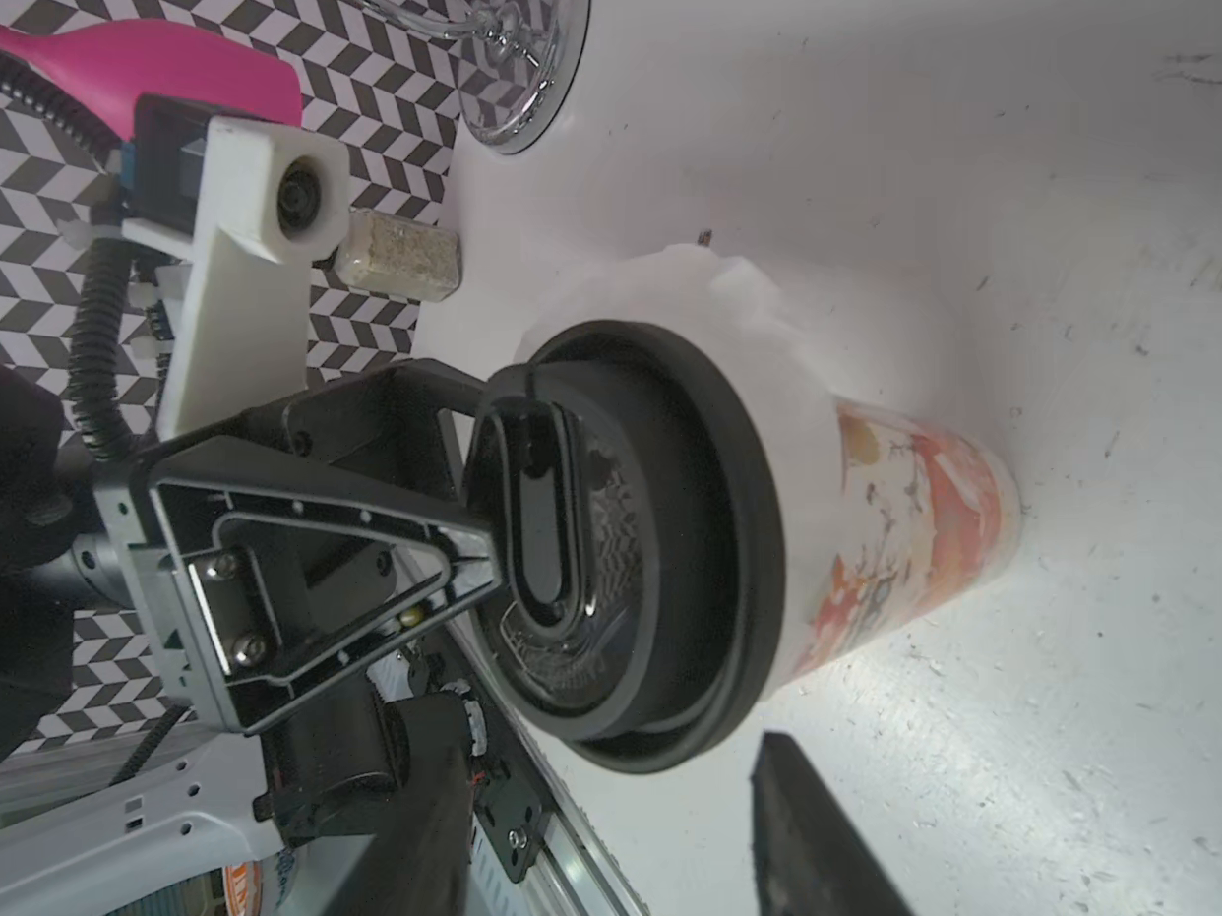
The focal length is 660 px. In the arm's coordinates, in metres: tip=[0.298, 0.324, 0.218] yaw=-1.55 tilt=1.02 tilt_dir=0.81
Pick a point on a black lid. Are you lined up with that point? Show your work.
Black lid: pixel (649, 546)
Spot straight below the gripper: (550, 768)
Offset right in the image ≈ 0.003 m
Offset up in the image ≈ 0.029 m
Image right, in the arm's axes = (cos(yaw), sin(yaw)) = (cos(-1.55), sin(-1.55)) = (0.021, -1.000)
Image up, in the arm's axes = (-sin(yaw), cos(yaw)) = (1.000, 0.021)
Move = offset right × image right + offset up × image up = 0.003 × (0.021, -1.000) + 0.029 × (1.000, 0.021) = (0.029, -0.002) m
New position = tip + move = (0.298, 0.324) + (0.029, -0.002) = (0.327, 0.322) m
Length of the move = √(0.029² + (-0.002)²) = 0.029 m
Lined up (within 0.02 m)? 0.029 ≥ 0.02, so no
